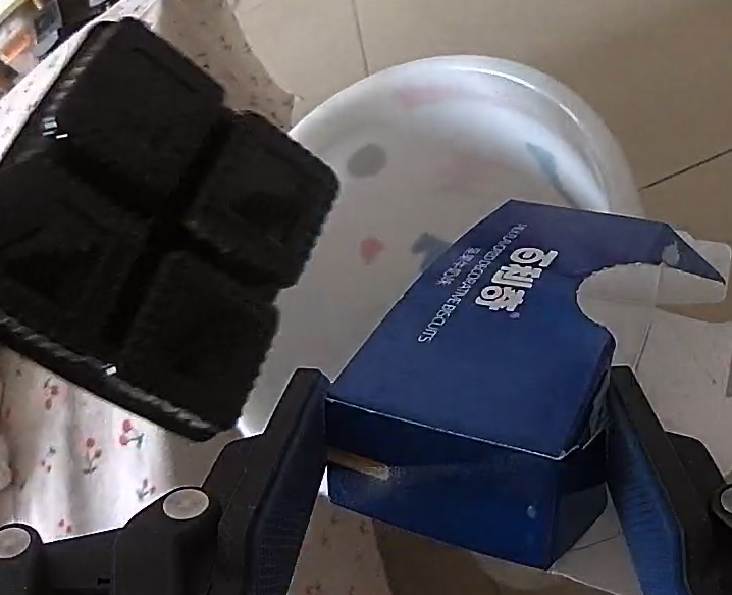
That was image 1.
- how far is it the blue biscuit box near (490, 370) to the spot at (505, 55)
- Just about 62.1 centimeters.
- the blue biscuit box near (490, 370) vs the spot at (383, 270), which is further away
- the spot at (383, 270)
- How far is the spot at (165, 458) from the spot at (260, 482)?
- The distance is about 17.8 centimeters.
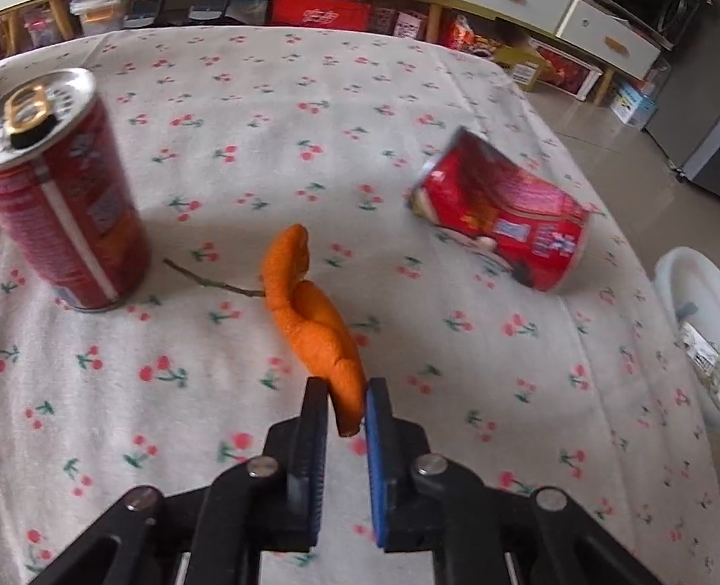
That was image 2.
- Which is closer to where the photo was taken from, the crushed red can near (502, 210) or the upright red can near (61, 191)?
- The upright red can sits closer.
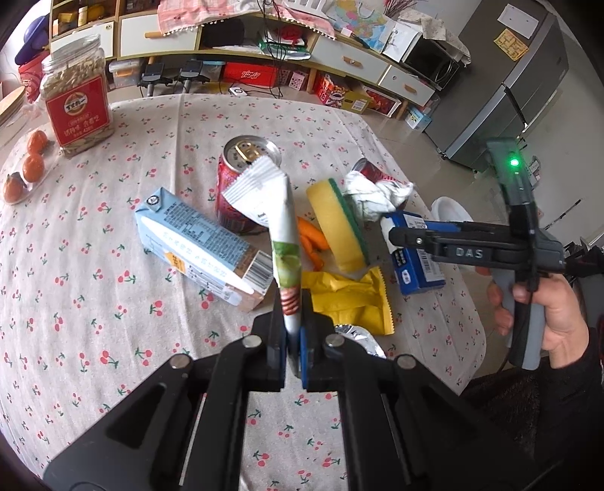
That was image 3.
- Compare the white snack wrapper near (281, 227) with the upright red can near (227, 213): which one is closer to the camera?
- Should be the white snack wrapper.
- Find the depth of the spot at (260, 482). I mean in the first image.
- I'd estimate 8.7 centimeters.
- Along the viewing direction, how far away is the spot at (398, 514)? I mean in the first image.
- About 11.4 centimeters from the camera.
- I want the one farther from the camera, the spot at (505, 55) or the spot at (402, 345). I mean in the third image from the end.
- The spot at (505, 55).
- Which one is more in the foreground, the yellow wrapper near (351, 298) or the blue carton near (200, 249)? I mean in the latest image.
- Pretty sure it's the blue carton.
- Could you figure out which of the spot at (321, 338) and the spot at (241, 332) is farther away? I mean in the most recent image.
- The spot at (241, 332) is deeper.
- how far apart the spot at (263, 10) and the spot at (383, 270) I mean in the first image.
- The distance is about 71.2 centimeters.
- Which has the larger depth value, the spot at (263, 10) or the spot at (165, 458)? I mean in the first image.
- The spot at (263, 10) is the farther one.
